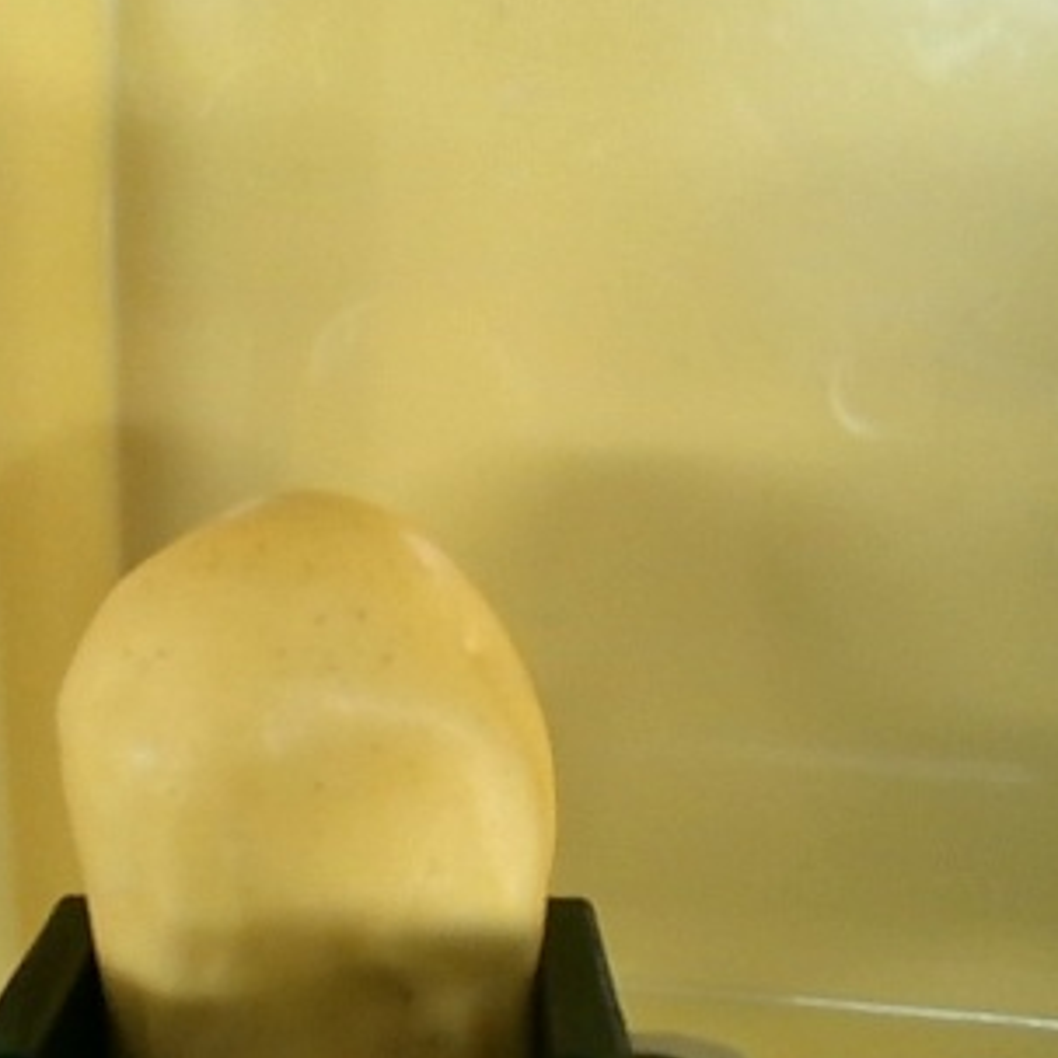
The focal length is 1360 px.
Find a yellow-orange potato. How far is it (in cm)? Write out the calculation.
Location: (305, 822)
Edges: (100, 953), (546, 890)
Size in pixels = √((546 − 100)² + (953 − 890)²) = 450 px
Real size ≈ 4.7 cm
Depth = focal length × real size ÷ size in pixels = 1360 × 4.7 ÷ 450 = 14.2 cm
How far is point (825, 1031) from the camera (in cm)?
23.4
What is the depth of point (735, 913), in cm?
23.7
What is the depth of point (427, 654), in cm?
14.0
